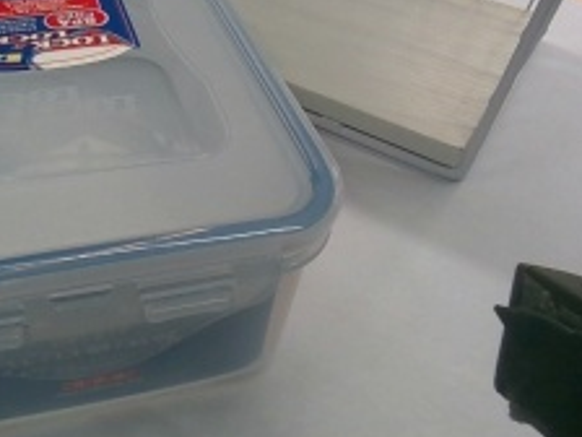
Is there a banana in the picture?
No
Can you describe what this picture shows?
A clear plastic food container with a blue-edged lid sits on a white surface, with part of a silvery-grey rectangular object behind it and a dark object at the lower right.
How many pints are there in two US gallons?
There are 16 pints in two US gallons.
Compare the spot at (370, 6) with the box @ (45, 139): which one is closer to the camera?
Looks like the box @ (45, 139).
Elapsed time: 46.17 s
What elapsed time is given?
46.17 s
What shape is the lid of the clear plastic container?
Rectangular with rounded corners
